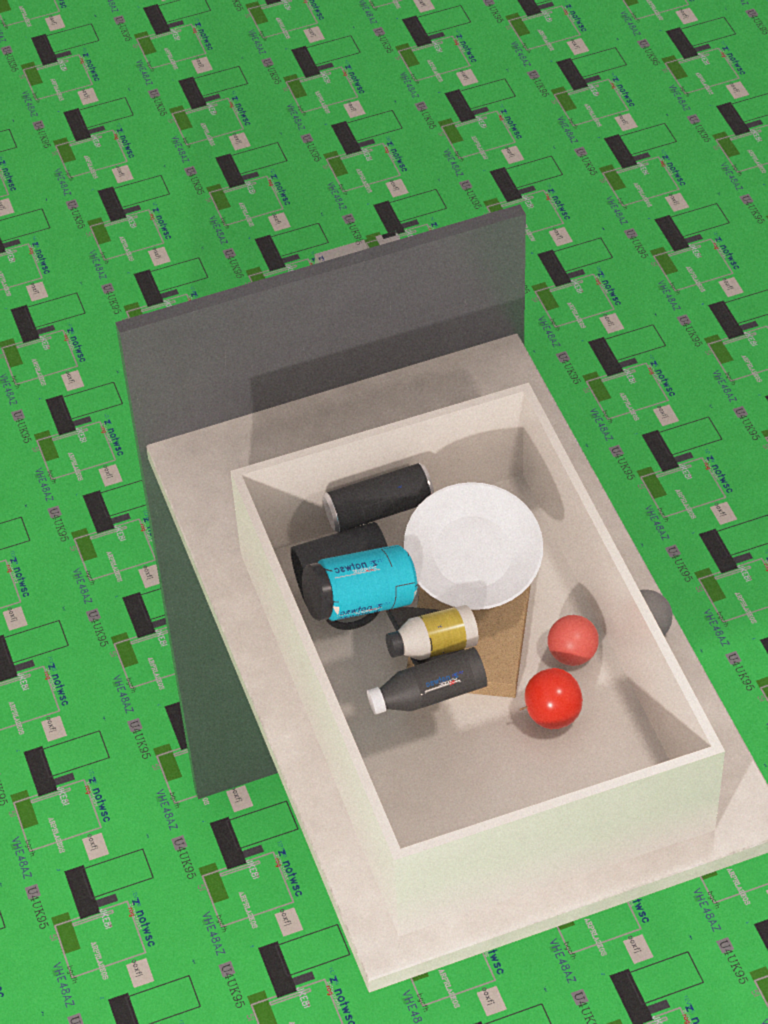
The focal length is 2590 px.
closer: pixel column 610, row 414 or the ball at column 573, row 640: ball at column 573, row 640
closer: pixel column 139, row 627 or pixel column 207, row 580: pixel column 207, row 580
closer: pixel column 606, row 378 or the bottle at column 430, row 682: bottle at column 430, row 682
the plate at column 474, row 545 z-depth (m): 3.19
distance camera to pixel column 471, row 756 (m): 3.14
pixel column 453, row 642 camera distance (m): 3.09
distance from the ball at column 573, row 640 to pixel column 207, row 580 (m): 0.49
